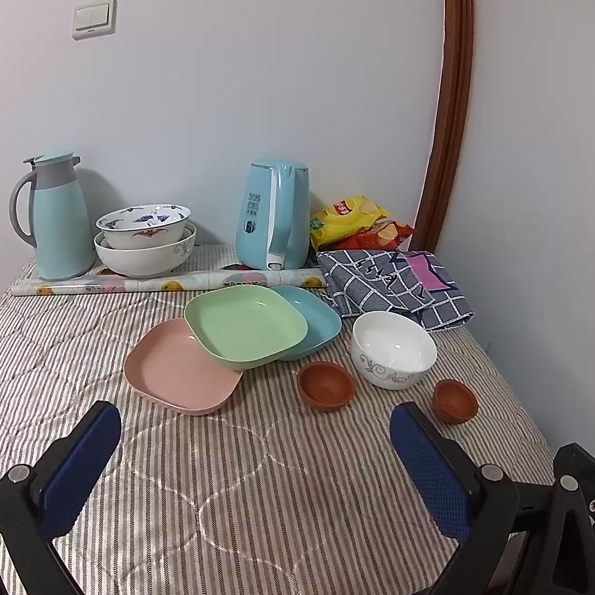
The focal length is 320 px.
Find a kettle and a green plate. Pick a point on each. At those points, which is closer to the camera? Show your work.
Kettle: pixel (271, 235), depth ≈ 54.6 cm
Green plate: pixel (245, 324), depth ≈ 43.5 cm
Depths: 43.5 < 54.6
Closer to the camera: green plate
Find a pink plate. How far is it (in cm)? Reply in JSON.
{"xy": [170, 369], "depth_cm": 39.6}
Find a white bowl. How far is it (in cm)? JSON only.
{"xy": [391, 350], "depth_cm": 43.1}
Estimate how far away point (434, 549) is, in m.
0.222
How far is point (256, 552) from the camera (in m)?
0.231
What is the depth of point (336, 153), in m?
0.642
